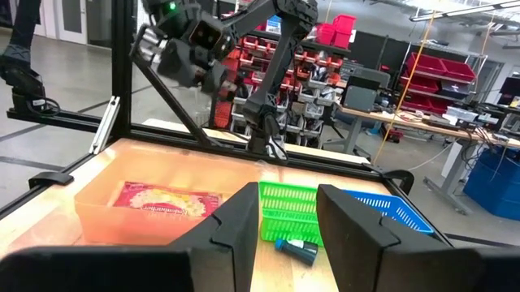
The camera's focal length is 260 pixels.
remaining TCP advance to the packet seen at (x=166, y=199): 26.1 cm
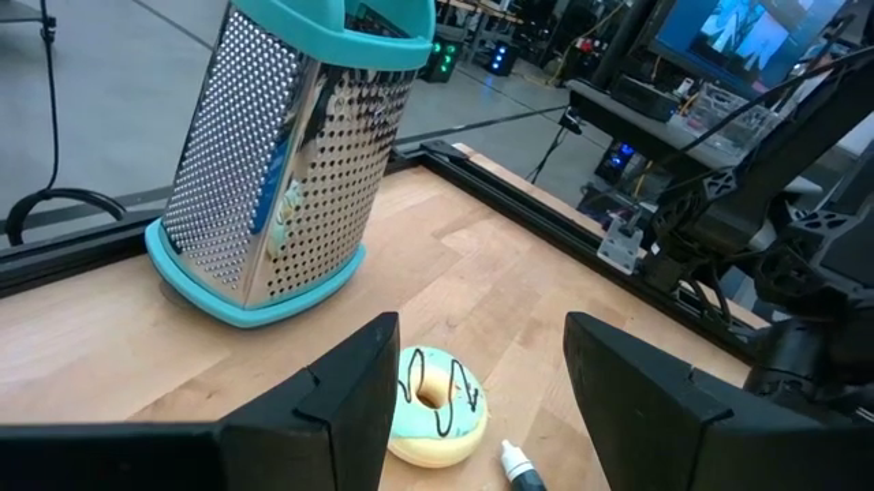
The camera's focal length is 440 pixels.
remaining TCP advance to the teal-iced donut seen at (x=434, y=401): 14.1 cm
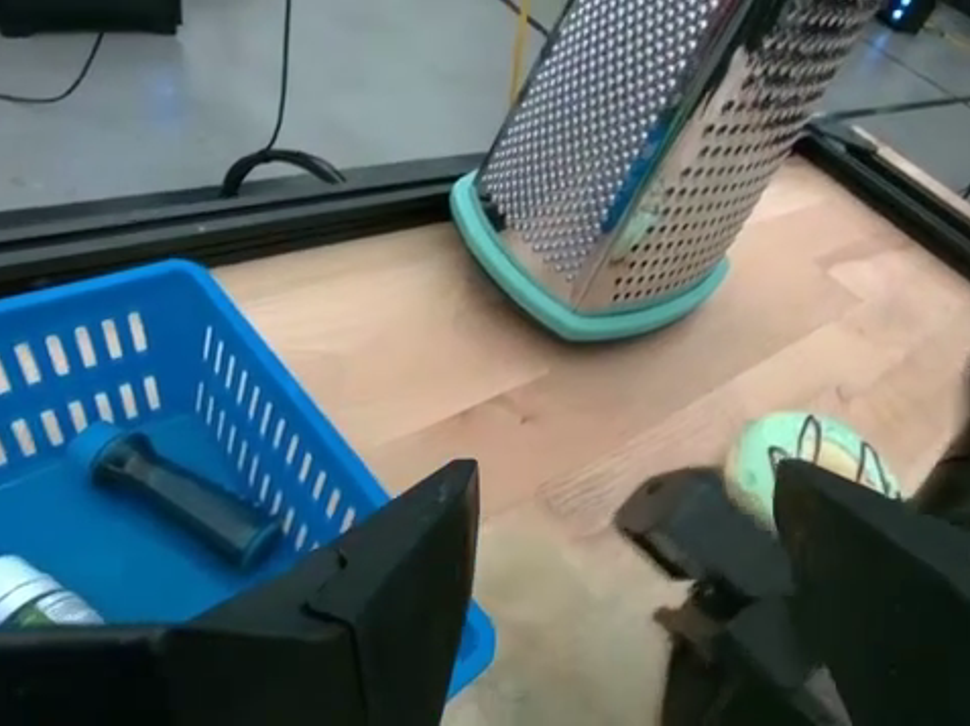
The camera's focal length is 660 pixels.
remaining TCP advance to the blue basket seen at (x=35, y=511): 7.0 cm
